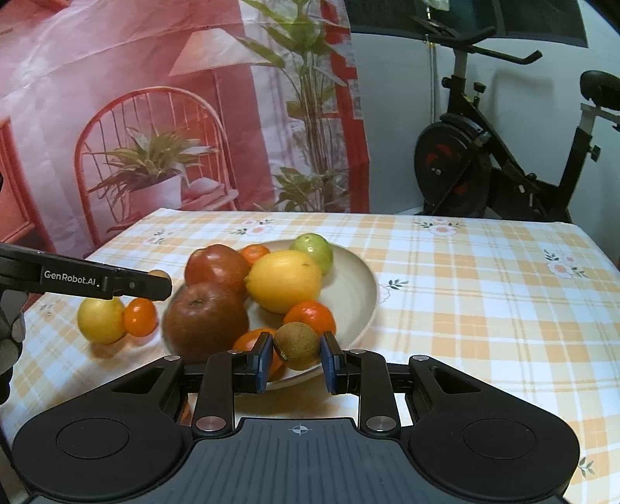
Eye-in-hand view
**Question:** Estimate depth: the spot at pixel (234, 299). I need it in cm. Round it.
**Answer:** 21 cm

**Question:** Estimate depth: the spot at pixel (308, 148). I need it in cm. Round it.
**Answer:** 84 cm

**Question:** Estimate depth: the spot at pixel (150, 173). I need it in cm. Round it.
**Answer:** 63 cm

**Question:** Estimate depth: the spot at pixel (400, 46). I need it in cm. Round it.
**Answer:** 106 cm

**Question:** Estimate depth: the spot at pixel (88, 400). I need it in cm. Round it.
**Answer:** 5 cm

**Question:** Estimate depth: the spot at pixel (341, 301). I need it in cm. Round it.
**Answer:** 26 cm

